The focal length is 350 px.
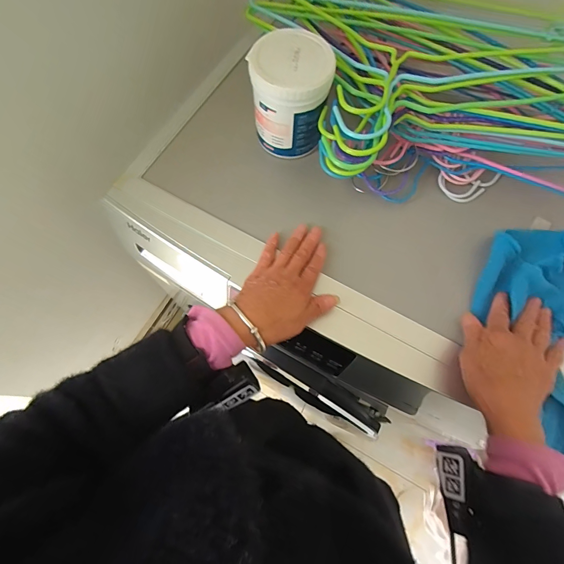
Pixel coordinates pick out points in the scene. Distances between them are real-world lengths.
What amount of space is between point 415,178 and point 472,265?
0.476 ft

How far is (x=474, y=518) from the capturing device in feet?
1.00

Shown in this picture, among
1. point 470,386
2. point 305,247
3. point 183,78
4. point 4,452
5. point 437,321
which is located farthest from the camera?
point 183,78

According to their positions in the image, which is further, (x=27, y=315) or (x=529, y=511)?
(x=27, y=315)

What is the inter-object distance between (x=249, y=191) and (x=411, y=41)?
0.30 m

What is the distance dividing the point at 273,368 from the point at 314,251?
26.6 cm

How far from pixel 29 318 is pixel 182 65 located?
0.60 metres

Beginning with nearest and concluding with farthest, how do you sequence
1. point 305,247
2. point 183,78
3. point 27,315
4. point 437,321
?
point 305,247
point 437,321
point 27,315
point 183,78

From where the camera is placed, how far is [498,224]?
45.4cm

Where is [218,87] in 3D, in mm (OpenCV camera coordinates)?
(-95, -290, 518)

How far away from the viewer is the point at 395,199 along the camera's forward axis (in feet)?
1.48

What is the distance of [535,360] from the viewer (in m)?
0.34

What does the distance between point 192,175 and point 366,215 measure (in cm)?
25.7

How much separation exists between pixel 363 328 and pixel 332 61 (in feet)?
1.00

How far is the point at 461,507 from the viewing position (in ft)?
1.01

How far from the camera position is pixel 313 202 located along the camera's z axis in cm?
50.9

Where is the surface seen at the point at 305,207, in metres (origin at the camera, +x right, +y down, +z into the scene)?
(0.035, -0.110, 0.513)

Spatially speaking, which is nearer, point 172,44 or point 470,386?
point 470,386

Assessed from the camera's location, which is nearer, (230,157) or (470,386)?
(470,386)

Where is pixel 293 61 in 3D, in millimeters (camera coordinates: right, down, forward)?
(13, -244, 385)

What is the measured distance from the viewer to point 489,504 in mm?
302

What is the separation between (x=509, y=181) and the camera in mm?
459

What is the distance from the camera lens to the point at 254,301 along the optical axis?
13.94 inches
